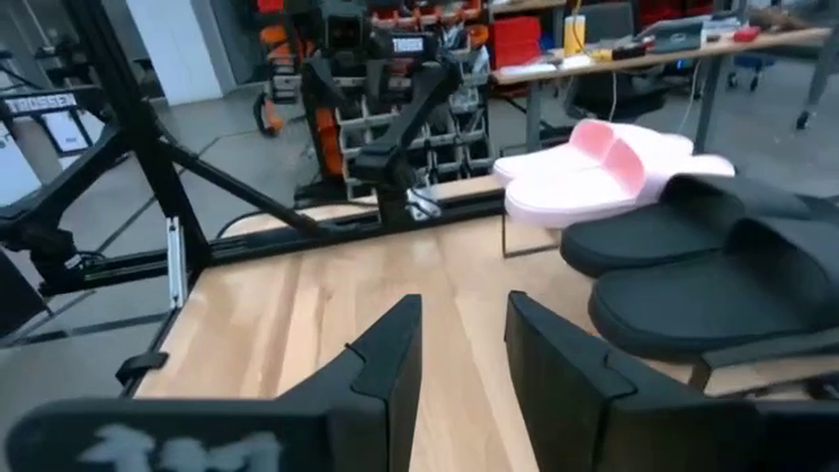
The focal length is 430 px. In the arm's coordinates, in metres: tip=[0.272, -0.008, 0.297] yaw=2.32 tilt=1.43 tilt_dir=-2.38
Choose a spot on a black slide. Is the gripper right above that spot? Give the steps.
Black slide: at (674, 230)
Where the gripper would land: below the picture
Error right in the picture ≈ 0.194 m
Error up in the picture ≈ 0.239 m
Picture right, in the arm's axes = (cos(yaw), sin(yaw)) = (cos(2.32), sin(2.32)) = (-0.681, 0.732)
Picture up, in the arm's axes = (-sin(yaw), cos(yaw)) = (-0.732, -0.681)
Move = error right × picture right + error up × picture up = 0.194 × (-0.681, 0.732) + 0.239 × (-0.732, -0.681) = (-0.307, -0.021) m
Goal = tip + move = (0.272, -0.008) + (-0.307, -0.021) = (-0.035, -0.029) m
Length of the move = √((-0.307)² + (-0.021)²) = 0.308 m
Lined up (within 0.02 m)? 0.308 ≥ 0.02, so no
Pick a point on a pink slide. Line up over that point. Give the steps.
Pink slide: at (560, 198)
Where the gripper would land: below the picture
Error right in the picture ≈ 0.118 m
Error up in the picture ≈ 0.318 m
Picture right, in the arm's axes = (cos(yaw), sin(yaw)) = (cos(2.32), sin(2.32)) = (-0.681, 0.732)
Picture up, in the arm's axes = (-sin(yaw), cos(yaw)) = (-0.732, -0.681)
Move = error right × picture right + error up × picture up = 0.118 × (-0.681, 0.732) + 0.318 × (-0.732, -0.681) = (-0.313, -0.130) m
Goal = tip + move = (0.272, -0.008) + (-0.313, -0.130) = (-0.041, -0.138) m
Length of the move = √((-0.313)² + (-0.130)²) = 0.339 m
Already lined up (within 0.02 m)? 0.339 ≥ 0.02, so no
